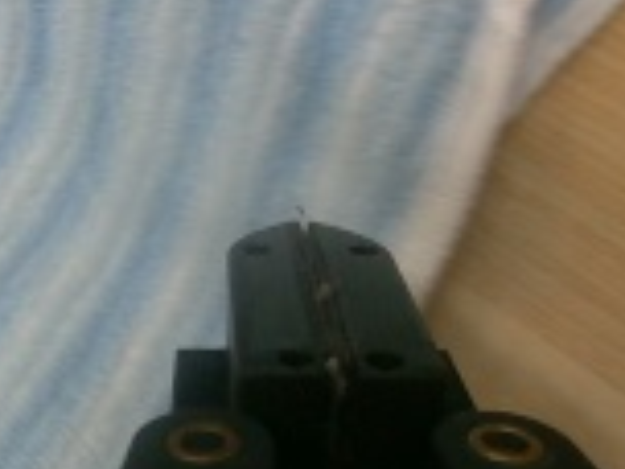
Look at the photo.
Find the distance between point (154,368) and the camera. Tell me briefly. 5.6in.
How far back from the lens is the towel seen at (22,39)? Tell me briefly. About 6.8in from the camera.
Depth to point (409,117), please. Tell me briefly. Roughly 6.5in.
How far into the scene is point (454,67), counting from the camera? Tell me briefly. Roughly 6.6in from the viewpoint.
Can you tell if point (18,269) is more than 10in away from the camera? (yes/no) No.
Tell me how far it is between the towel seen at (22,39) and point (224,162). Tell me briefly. approx 2.0in
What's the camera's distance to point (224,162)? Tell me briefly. I'd estimate 6.3in.
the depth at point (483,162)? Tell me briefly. 6.3in from the camera.
